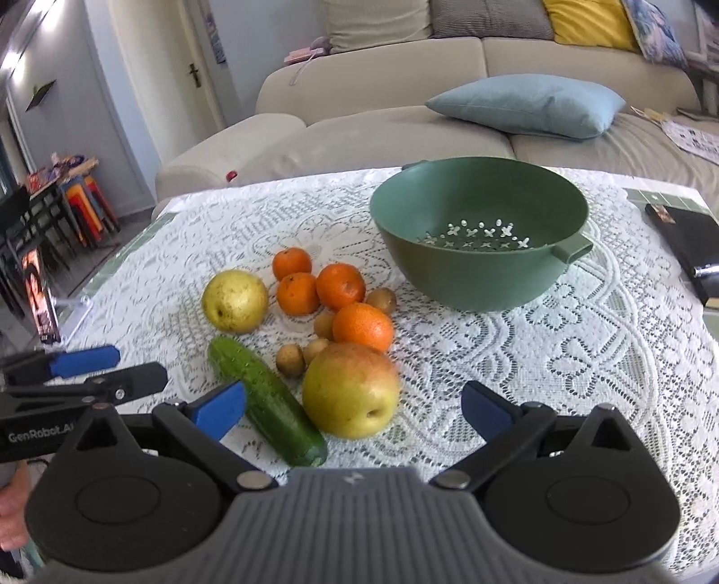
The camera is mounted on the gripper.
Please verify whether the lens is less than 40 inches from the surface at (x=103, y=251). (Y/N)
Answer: N
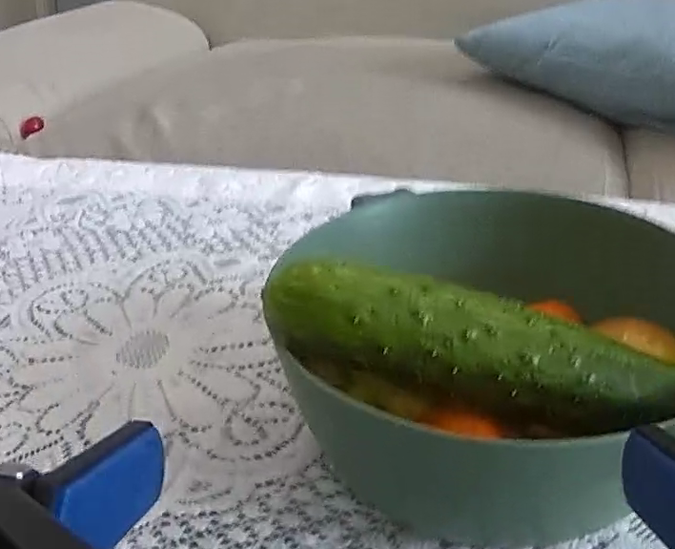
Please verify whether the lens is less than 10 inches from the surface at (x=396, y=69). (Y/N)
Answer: N
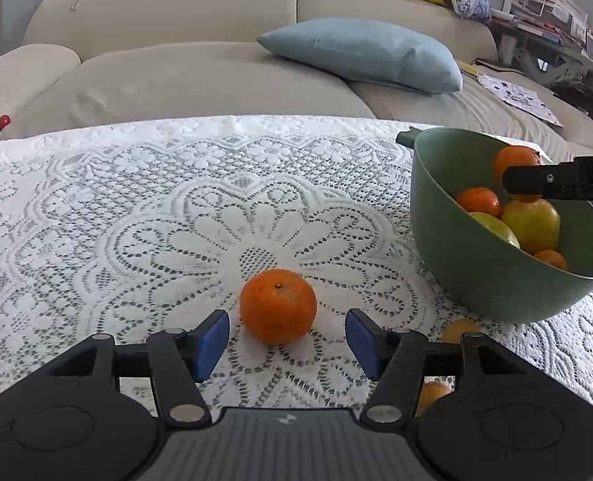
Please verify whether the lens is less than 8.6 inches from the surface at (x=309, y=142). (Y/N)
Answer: N
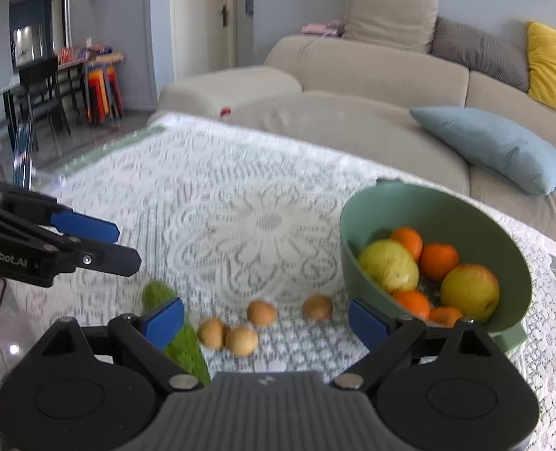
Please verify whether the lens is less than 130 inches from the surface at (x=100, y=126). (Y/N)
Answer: Y
